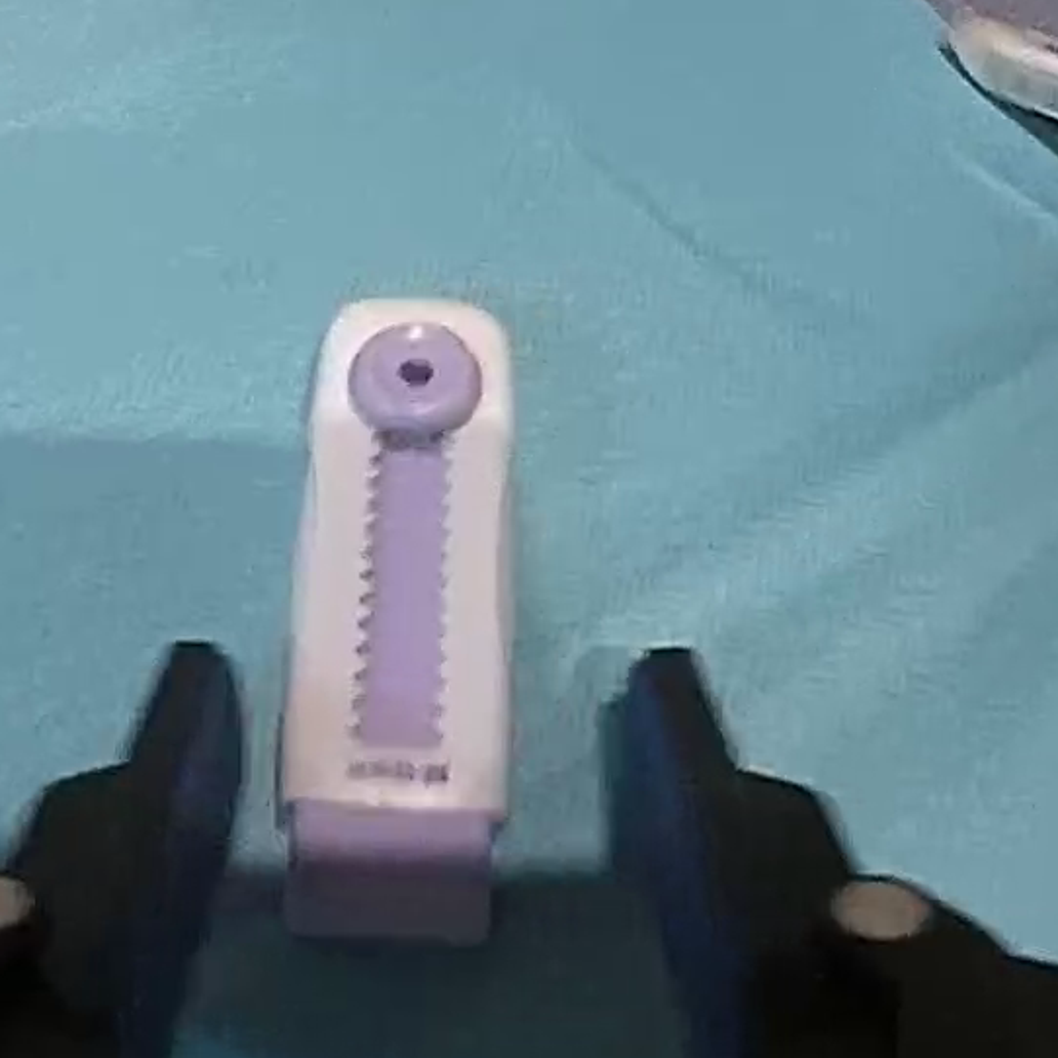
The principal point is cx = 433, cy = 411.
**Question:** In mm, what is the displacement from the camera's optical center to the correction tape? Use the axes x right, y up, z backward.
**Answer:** [-5, -24, -123]

